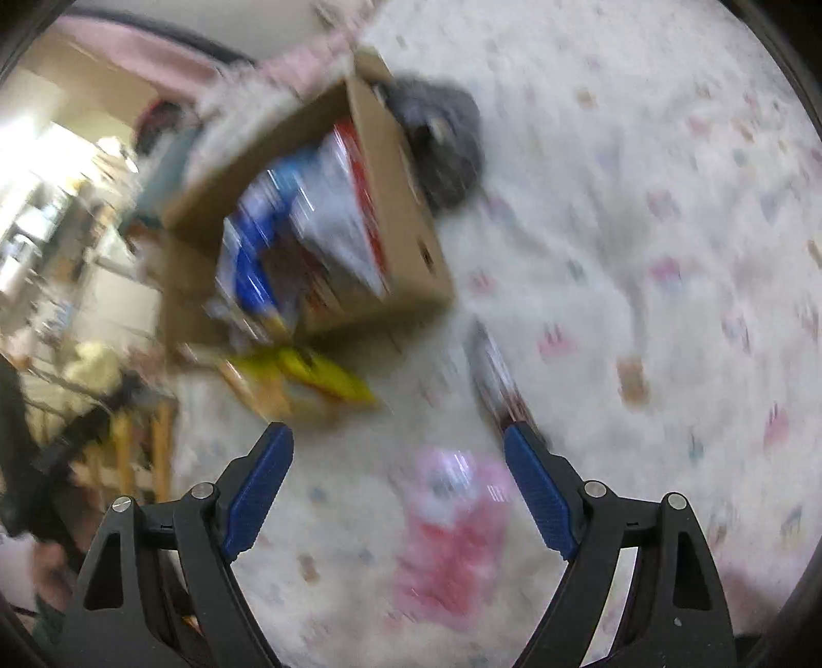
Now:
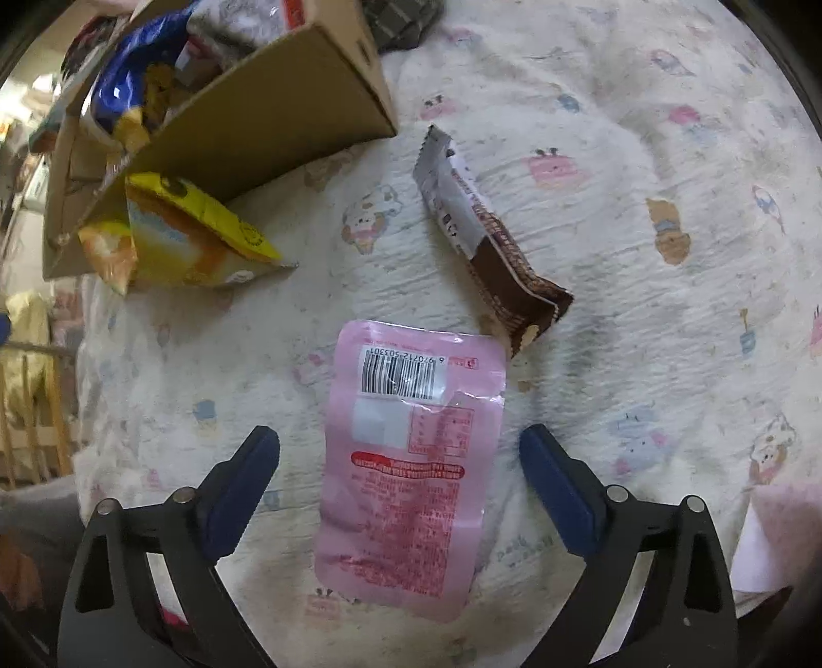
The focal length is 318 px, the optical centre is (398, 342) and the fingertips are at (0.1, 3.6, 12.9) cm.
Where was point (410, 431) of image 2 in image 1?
[456, 514]
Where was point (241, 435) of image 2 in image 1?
[348, 514]
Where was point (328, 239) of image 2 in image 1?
[409, 392]
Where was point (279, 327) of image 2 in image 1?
[376, 446]
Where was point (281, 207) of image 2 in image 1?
[373, 359]
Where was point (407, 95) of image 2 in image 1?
[460, 269]
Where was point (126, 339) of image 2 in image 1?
[241, 431]
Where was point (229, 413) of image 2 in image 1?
[339, 500]
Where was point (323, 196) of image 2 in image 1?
[405, 357]
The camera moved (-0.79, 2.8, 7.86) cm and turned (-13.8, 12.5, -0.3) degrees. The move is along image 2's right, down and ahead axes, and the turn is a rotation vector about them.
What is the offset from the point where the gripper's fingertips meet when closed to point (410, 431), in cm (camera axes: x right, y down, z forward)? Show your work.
Match in image 1: (456, 514)
Lens distortion: too large to triangulate
Estimated depth ≈ 9.6 cm
Right of the camera = (x - centre x) * depth / focal length = (410 - 398) * 9.6 / 318 = 0.4 cm
Down from the camera = (y - centre y) * depth / focal length = (431 - 342) * 9.6 / 318 = 2.7 cm
From the fingertips = (right, down, depth) - fingertips = (0.4, 2.7, 9.6) - (0.1, 3.6, 12.9) = (0.3, -0.9, -3.3) cm
Is that point where the fingertips would close? maybe
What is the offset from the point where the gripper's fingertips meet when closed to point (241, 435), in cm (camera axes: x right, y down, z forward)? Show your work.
Match in image 1: (348, 514)
Lens distortion: too large to triangulate
Estimated depth ≈ 14.0 cm
Right of the camera ≈ -7.8 cm
Down from the camera ≈ 4.7 cm
From the fingertips = (right, down, depth) - fingertips = (-7.8, 4.7, 14.0) - (0.1, 3.6, 12.9) = (-7.9, 1.1, 1.1) cm
Is that point where the fingertips would close? no
